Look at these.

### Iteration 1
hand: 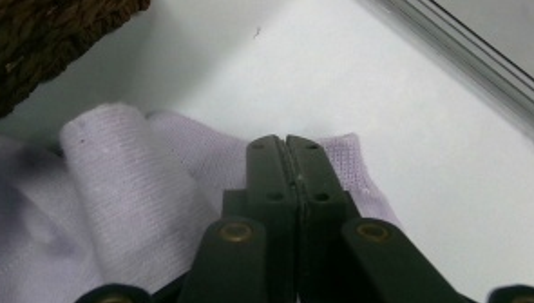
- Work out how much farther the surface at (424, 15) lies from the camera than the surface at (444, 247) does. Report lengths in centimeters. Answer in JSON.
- {"value_cm": 2.5}
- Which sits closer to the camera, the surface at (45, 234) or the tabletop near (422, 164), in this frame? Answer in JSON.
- {"value": "surface at (45, 234)"}

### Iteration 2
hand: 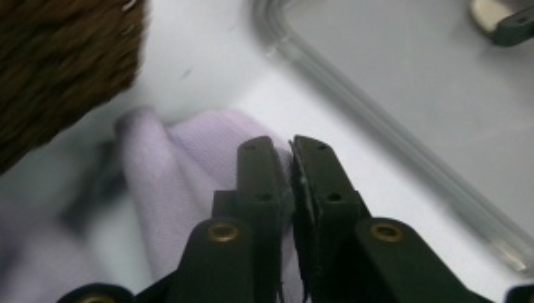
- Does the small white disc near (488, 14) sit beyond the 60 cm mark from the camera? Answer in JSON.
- {"value": false}
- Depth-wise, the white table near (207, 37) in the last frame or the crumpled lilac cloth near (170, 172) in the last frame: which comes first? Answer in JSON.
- {"value": "crumpled lilac cloth"}
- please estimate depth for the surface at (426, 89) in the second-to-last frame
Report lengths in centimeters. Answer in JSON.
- {"value_cm": 13.5}
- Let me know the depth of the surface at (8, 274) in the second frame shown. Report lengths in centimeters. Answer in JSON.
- {"value_cm": 9.8}
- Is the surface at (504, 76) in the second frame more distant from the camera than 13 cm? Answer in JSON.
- {"value": true}
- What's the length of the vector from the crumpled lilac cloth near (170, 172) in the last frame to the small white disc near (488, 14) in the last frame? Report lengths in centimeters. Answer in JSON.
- {"value_cm": 24.0}
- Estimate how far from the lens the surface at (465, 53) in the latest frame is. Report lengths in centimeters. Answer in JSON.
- {"value_cm": 23.0}
